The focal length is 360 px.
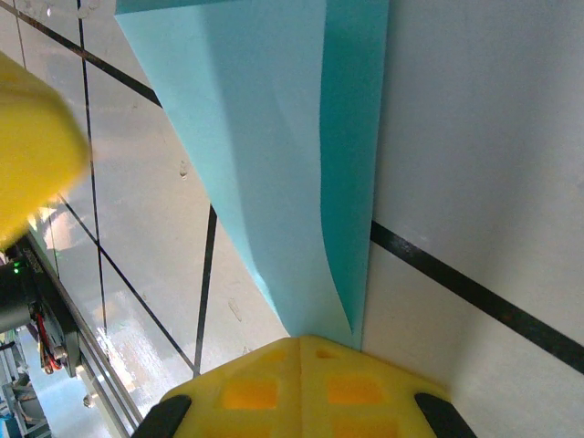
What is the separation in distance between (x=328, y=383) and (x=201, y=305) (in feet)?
0.238

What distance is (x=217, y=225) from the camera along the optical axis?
4.30 inches

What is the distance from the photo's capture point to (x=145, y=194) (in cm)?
14.1

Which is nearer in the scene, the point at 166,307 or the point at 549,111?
the point at 549,111

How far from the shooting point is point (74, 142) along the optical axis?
0.227 feet

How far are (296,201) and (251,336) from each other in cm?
5.2

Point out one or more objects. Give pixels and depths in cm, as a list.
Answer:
- paper (274, 136): 8.0 cm

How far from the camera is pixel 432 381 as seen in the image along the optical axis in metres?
0.070

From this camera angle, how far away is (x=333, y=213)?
0.246 ft

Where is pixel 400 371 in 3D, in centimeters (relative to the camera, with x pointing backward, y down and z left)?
(-7.0, 2.9, -2.1)

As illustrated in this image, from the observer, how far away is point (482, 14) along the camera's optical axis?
0.162 ft

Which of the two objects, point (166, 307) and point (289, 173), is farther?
point (166, 307)

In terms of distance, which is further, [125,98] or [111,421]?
[111,421]

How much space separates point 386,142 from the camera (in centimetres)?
6.4

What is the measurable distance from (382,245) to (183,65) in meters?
0.072

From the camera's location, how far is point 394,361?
0.245ft

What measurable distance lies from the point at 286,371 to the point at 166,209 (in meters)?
0.081

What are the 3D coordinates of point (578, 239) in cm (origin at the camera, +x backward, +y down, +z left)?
(-4.8, 0.2, -3.8)
